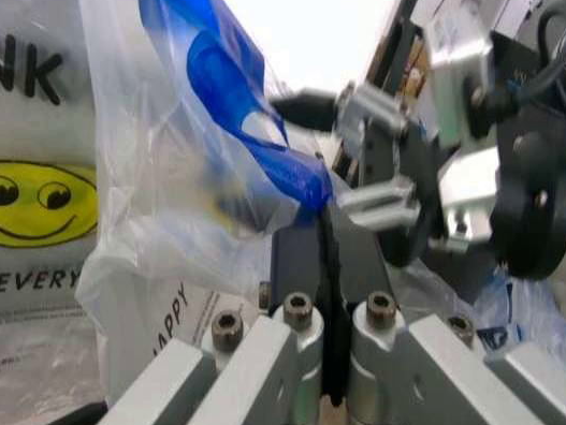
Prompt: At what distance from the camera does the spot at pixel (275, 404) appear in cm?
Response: 7.4 cm.

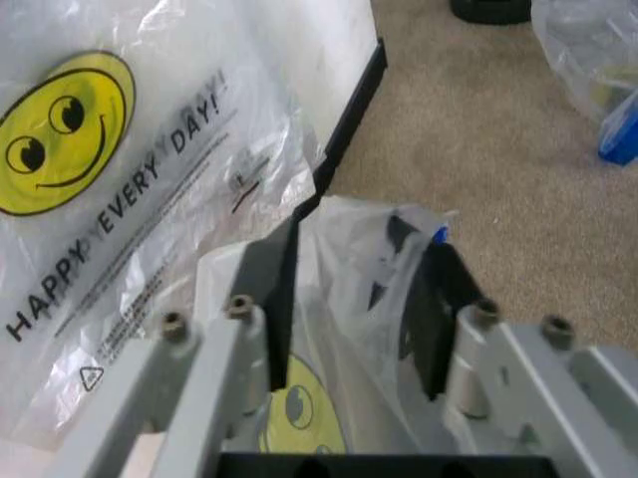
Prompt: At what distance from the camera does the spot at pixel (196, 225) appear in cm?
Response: 32.2 cm.

